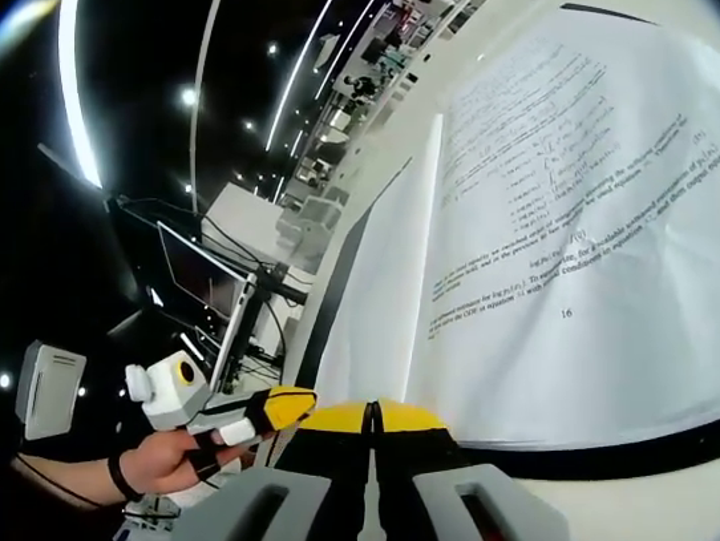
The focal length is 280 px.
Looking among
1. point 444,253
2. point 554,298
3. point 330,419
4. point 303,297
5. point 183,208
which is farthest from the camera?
point 183,208

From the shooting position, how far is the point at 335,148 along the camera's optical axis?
14.881 feet

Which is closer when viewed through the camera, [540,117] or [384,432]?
[384,432]

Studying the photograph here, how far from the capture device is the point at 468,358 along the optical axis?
91mm

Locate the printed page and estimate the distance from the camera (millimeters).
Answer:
[595,209], 62 millimeters

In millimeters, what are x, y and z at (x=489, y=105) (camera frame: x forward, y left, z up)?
(165, -94, 123)

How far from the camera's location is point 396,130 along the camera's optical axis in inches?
23.14

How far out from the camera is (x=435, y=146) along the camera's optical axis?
23.3 cm

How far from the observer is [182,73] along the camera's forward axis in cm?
200.4

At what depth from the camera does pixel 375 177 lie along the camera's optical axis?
0.541 meters

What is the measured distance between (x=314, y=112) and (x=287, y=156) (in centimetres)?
104.6

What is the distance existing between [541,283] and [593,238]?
0.074 ft

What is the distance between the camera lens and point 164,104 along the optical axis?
2130mm

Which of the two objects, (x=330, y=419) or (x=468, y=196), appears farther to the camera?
(x=468, y=196)

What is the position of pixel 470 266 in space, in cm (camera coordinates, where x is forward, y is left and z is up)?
(11.5, -4.8, 0.2)

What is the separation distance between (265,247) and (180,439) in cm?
432.7

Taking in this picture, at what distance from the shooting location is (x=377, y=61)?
4.355 meters

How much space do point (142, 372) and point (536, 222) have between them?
328 millimetres
